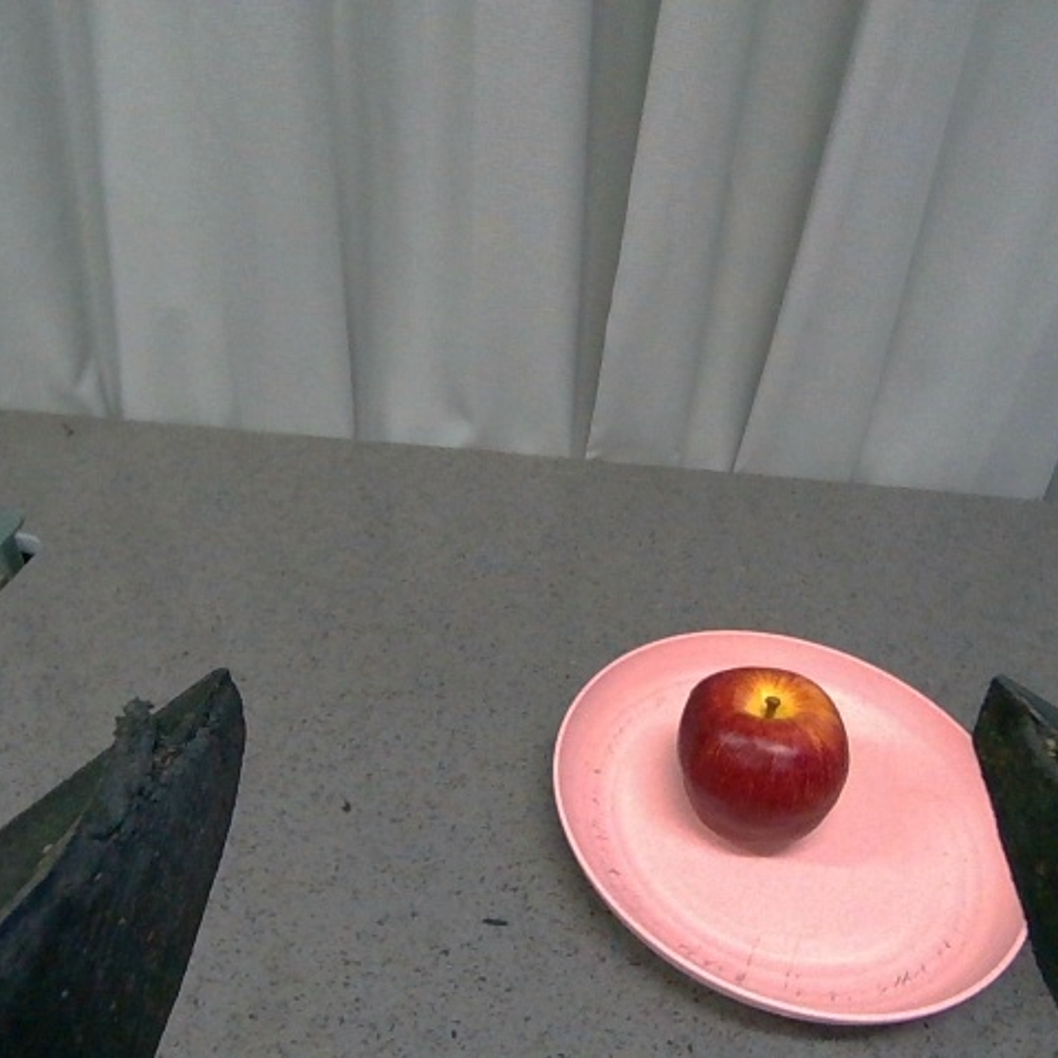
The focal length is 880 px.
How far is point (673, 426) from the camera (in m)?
0.74
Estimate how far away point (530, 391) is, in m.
0.72
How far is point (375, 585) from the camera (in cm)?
59.0
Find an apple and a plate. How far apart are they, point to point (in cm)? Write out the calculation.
Apple: at (765, 750), depth ≈ 38.3 cm
Plate: at (882, 920), depth ≈ 39.4 cm
Offset across the image ≈ 9.7 cm
Depth offset = 39.4 - 38.3 = 1.1 cm
Distance = √(offset across the image² + depth offset²) = √(9.7² + 1.1²) = 9.8 cm
